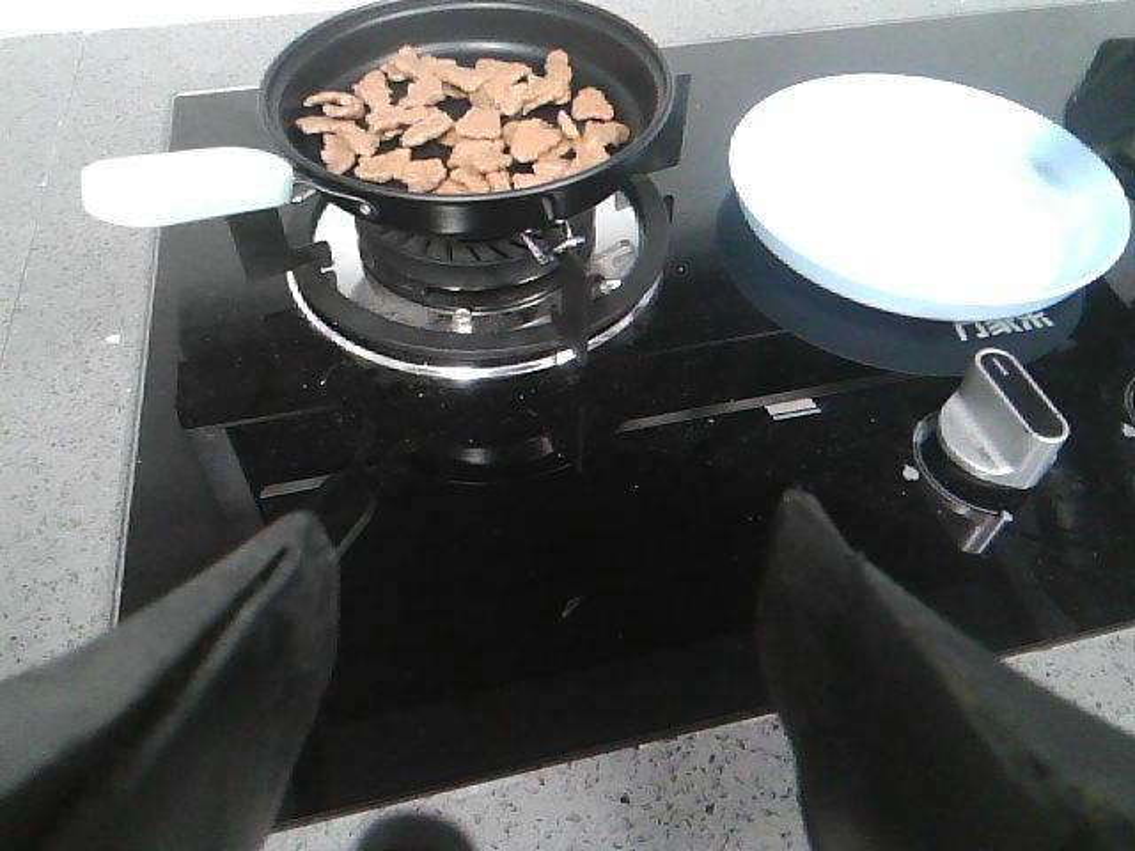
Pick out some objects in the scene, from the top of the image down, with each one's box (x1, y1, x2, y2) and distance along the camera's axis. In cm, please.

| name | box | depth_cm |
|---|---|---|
| black frying pan | [83, 0, 674, 238] | 39.3 |
| black gas stove | [121, 4, 1135, 821] | 30.7 |
| brown food piece | [474, 59, 532, 83] | 40.2 |
| brown food piece | [353, 69, 392, 110] | 38.8 |
| brown food piece | [399, 73, 445, 106] | 37.7 |
| light blue plate | [729, 74, 1131, 321] | 44.9 |
| brown food piece | [571, 87, 614, 121] | 38.1 |
| brown food piece | [303, 90, 365, 119] | 37.7 |
| brown food piece | [365, 105, 429, 133] | 36.4 |
| brown food piece | [454, 106, 502, 138] | 35.8 |
| brown food piece | [401, 108, 454, 147] | 35.9 |
| brown food piece | [511, 119, 562, 163] | 35.1 |
| brown food piece | [582, 121, 631, 147] | 36.3 |
| brown food piece | [321, 133, 356, 174] | 35.6 |
| brown food piece | [449, 140, 513, 174] | 34.2 |
| brown food piece | [355, 149, 411, 183] | 34.7 |
| brown food piece | [401, 158, 447, 191] | 34.3 |
| brown food piece | [449, 168, 489, 193] | 33.5 |
| brown food piece | [486, 170, 513, 191] | 33.4 |

